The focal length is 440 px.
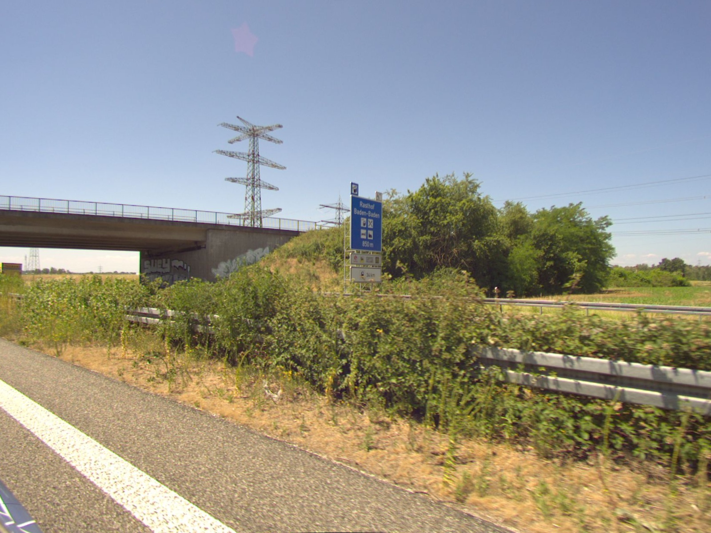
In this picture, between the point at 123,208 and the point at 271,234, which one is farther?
the point at 271,234

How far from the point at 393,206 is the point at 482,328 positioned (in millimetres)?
41946

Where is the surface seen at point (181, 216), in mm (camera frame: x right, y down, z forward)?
(-17583, -4911, 44332)

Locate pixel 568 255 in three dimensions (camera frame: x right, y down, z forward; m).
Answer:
(28.61, -1.45, 60.56)

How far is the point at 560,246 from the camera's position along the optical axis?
194ft

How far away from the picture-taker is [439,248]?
1875 inches

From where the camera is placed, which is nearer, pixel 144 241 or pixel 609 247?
pixel 144 241

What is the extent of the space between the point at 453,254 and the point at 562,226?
27.0 metres

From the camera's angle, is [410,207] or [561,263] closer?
[410,207]

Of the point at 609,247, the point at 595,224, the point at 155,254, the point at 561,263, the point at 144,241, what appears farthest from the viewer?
the point at 609,247

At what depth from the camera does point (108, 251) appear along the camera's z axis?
53.4 m

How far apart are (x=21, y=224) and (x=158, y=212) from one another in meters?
11.9

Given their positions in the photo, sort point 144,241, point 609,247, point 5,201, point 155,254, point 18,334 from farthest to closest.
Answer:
point 609,247 → point 155,254 → point 144,241 → point 5,201 → point 18,334

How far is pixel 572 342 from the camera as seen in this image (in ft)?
12.1

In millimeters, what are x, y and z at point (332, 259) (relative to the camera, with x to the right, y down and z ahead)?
(-2345, -706, 44639)

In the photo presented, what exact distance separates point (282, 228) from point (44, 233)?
22.8 m

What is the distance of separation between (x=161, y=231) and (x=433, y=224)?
27863 mm

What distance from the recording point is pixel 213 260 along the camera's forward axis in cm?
4589

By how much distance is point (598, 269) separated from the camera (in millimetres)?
73699

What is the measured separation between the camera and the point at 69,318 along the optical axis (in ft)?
32.1

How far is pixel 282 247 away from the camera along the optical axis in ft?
161

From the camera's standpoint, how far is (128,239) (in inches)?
1711

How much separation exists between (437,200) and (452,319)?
137 feet
